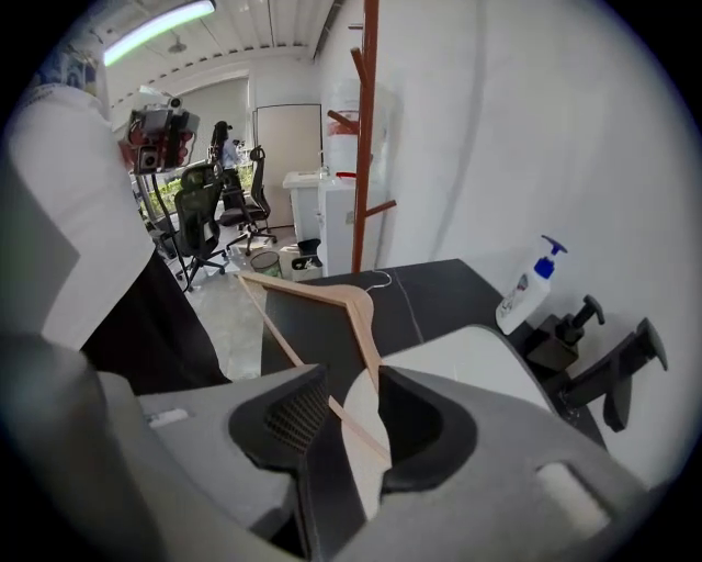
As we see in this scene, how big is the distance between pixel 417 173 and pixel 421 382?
0.635 m

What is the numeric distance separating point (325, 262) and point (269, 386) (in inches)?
34.05

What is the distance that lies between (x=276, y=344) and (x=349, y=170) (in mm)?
730

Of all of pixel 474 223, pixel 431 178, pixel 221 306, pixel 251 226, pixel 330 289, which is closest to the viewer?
pixel 330 289

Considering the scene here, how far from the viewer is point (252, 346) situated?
98.3 cm

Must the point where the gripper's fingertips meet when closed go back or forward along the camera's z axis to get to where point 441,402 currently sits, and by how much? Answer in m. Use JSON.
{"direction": "back", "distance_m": 0.052}

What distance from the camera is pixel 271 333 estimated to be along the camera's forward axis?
220 mm

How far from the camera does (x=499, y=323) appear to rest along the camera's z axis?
0.766 feet

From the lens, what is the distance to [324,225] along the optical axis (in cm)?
76.9

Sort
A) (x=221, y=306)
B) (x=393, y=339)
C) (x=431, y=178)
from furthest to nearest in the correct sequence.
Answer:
(x=221, y=306), (x=431, y=178), (x=393, y=339)

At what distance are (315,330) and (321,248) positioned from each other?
786 mm

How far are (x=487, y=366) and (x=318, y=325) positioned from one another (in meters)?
0.266

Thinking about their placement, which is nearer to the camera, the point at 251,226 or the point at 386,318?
the point at 386,318

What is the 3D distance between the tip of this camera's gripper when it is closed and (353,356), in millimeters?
107

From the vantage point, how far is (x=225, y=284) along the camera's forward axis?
4.588 feet

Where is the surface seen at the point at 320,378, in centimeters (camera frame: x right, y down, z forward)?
(-1.9, 6.0, 9.2)

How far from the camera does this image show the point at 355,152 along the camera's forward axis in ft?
1.925

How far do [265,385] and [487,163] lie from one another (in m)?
0.505

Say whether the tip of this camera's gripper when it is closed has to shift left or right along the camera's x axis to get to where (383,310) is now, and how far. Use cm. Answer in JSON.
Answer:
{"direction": "right", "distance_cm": 6.0}

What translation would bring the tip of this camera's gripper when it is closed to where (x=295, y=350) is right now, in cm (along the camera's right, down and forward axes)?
(-6.7, 3.9, 9.8)

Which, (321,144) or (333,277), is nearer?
(333,277)

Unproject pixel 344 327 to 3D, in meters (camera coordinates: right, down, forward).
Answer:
(-0.010, 0.068, 0.236)

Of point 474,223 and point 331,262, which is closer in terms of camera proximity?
point 474,223

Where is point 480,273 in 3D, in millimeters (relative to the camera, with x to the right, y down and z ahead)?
(318, -19, 346)

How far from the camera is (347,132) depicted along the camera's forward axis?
0.527 m

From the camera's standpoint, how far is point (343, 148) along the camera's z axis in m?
0.585

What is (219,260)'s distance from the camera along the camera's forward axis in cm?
168.6
